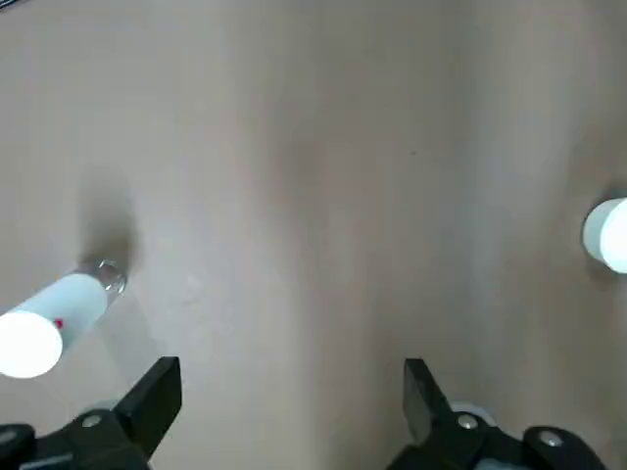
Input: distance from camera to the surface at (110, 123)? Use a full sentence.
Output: Seen from the camera, the surface at (110, 123) lies at a depth of 0.456 meters.
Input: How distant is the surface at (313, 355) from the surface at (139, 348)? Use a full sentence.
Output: The segment joining the surface at (139, 348) and the surface at (313, 355) has a length of 0.243 meters.
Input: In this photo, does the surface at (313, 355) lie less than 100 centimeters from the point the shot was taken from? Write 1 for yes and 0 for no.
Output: 1
